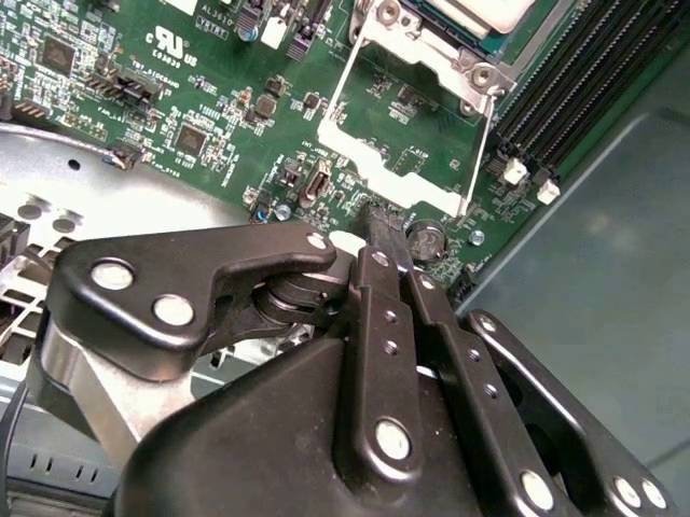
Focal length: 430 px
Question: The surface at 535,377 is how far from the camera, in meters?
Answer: 0.11m

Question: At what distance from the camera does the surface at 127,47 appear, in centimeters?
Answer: 17cm

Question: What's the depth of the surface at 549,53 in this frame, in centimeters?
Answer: 17cm

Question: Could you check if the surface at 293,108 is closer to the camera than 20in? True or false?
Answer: true

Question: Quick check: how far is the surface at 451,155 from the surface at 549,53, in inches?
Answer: 2in

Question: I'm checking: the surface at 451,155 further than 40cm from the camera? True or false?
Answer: false

